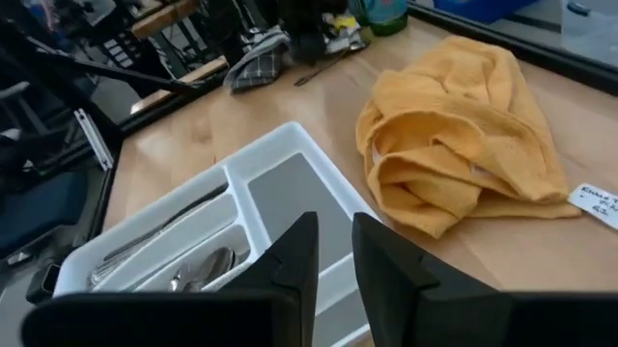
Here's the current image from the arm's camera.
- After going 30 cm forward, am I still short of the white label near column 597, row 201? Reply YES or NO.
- NO
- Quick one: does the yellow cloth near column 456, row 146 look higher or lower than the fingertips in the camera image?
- The yellow cloth near column 456, row 146 is higher in the camera image.
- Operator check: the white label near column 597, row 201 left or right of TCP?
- It's right for the white label near column 597, row 201.
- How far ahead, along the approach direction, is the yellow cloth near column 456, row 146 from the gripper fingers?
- About 20.8 cm.
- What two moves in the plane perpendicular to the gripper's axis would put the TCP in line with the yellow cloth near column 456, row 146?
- It's 13.9 cm to the right and 2.8 cm down.
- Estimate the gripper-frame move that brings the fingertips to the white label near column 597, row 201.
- The hand-frame displacement from the fingertips to the white label near column 597, row 201 is 25.2 cm to the right, 6.7 cm down and 16.0 cm forward.
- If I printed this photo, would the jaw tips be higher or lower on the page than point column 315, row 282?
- In the photo, the jaw tips appear higher than point column 315, row 282.
